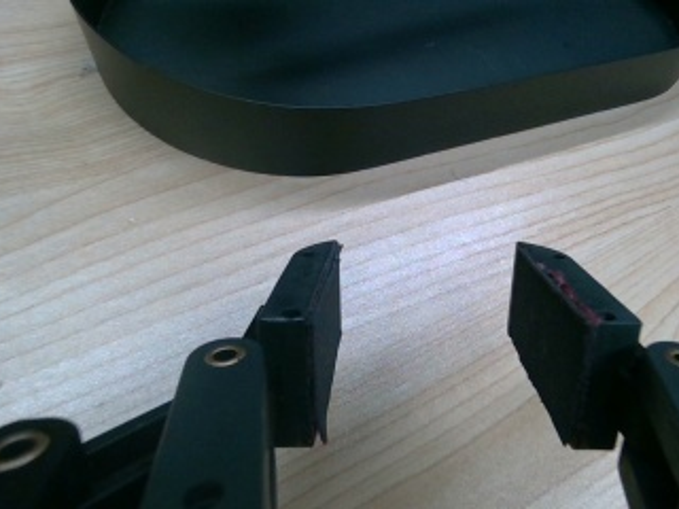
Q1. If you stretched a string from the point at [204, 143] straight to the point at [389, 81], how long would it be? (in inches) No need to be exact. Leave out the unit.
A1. 3

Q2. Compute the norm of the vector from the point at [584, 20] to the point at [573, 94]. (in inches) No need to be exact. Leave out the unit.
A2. 4

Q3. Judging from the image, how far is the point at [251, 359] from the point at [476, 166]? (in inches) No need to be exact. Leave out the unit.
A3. 5

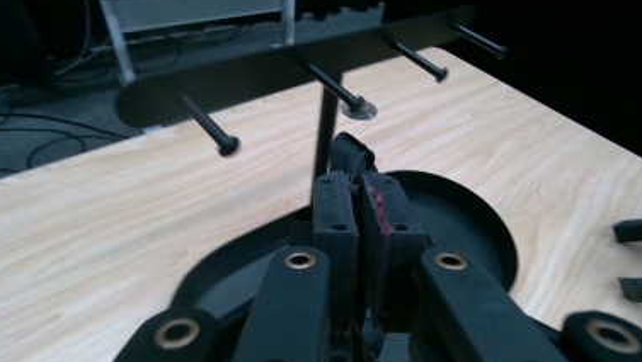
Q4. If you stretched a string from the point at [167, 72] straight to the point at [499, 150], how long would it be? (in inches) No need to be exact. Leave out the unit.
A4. 16

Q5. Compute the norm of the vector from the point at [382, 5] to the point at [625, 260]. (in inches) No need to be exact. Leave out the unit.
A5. 95

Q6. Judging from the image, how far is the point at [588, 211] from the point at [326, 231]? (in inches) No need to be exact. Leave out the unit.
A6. 17

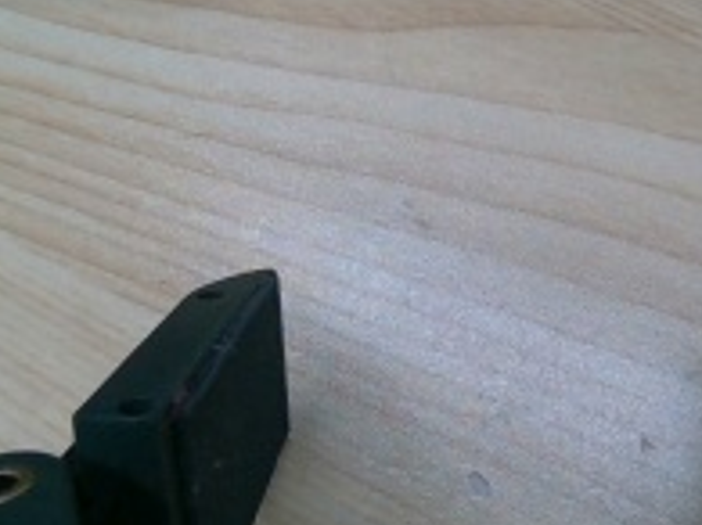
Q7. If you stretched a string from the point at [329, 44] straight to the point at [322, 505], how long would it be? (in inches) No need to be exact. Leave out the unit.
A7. 3

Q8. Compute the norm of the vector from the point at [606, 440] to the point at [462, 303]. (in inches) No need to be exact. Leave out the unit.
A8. 1

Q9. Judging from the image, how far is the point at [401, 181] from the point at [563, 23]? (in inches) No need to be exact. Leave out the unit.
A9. 2

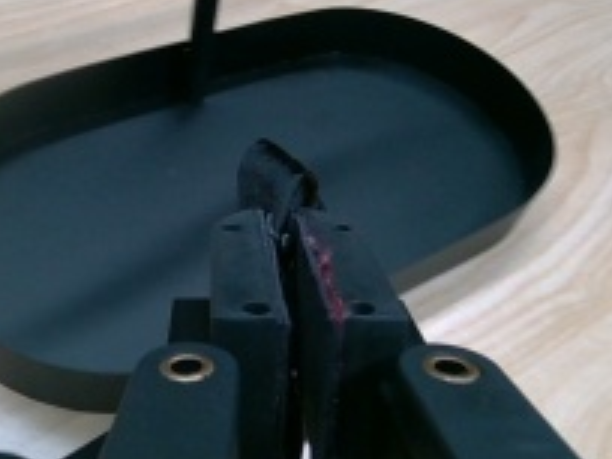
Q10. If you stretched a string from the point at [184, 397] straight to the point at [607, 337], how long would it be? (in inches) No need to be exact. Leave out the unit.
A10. 11

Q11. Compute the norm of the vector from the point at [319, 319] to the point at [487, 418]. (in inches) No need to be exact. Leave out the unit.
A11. 1

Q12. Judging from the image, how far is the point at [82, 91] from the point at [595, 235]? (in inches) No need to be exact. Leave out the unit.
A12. 10

